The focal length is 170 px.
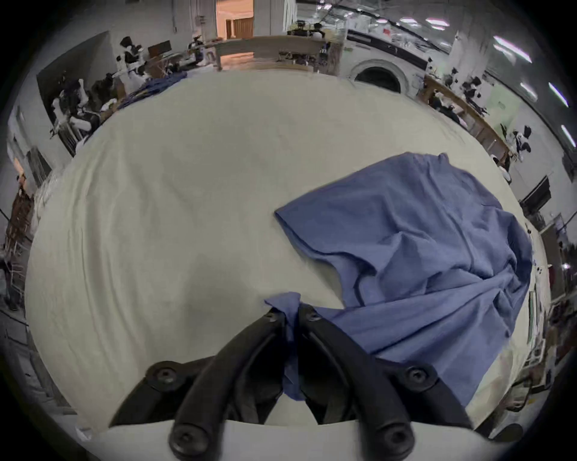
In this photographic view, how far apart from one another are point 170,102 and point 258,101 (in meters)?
0.274

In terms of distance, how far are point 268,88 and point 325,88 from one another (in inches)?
6.33

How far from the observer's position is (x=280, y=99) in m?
0.286

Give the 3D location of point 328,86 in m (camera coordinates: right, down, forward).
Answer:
(0.115, -0.421, 0.372)

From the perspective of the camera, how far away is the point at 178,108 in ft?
0.890

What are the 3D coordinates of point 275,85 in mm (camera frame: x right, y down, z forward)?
(-36, -380, 341)

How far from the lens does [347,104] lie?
30.4 cm

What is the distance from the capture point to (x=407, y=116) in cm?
33.2

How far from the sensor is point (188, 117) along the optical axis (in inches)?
9.57

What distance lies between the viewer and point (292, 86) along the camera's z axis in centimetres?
34.3

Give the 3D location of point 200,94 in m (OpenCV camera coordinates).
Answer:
(-0.229, -0.355, 0.312)

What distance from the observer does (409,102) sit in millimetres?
438

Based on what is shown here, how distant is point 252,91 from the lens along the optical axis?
312mm

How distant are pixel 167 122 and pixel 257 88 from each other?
9.07 inches

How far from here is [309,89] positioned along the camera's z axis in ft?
1.101
